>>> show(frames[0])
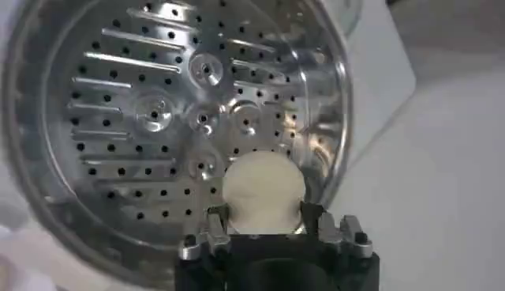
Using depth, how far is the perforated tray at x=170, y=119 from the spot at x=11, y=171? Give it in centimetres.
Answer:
13
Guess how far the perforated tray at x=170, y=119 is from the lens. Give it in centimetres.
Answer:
27
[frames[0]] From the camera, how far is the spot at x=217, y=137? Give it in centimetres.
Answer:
29
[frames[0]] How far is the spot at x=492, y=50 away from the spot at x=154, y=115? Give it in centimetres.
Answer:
78
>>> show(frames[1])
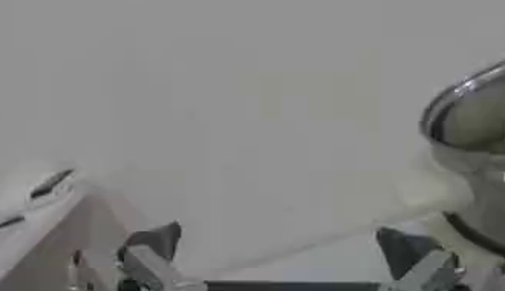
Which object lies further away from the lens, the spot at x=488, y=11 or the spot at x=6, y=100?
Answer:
spot at x=6, y=100
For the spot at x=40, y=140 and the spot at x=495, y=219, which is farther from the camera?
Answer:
spot at x=40, y=140
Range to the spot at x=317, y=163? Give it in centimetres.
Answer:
74
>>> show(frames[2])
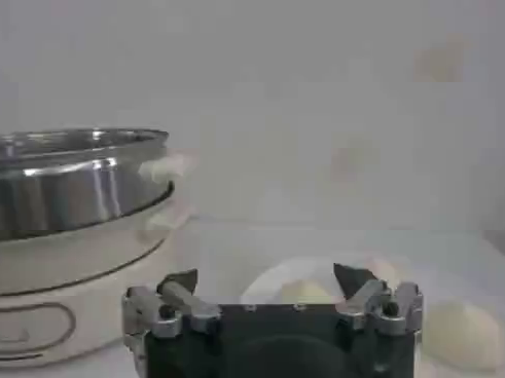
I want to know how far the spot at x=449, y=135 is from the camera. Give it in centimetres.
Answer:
62
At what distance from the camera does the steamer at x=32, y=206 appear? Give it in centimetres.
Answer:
29
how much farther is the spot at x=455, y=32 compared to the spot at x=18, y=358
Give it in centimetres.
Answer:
23
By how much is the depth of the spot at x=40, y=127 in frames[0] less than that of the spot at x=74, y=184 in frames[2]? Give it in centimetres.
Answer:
10
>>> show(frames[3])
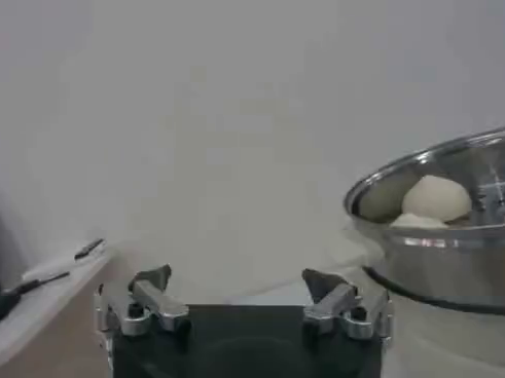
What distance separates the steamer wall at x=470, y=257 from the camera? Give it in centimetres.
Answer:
26
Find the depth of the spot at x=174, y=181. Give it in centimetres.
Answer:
71
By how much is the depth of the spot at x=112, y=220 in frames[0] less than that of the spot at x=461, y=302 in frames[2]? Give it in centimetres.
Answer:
17
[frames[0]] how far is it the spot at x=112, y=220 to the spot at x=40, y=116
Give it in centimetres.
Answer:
11
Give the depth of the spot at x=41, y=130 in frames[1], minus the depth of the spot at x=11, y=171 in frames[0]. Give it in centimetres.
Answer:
60
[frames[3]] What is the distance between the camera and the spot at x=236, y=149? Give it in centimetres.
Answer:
69
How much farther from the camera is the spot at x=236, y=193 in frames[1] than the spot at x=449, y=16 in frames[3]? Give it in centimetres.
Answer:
16
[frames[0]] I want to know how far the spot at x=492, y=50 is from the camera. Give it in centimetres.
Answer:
60
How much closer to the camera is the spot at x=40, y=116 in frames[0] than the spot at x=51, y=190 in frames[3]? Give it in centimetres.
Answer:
51
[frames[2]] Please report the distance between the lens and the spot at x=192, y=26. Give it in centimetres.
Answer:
66
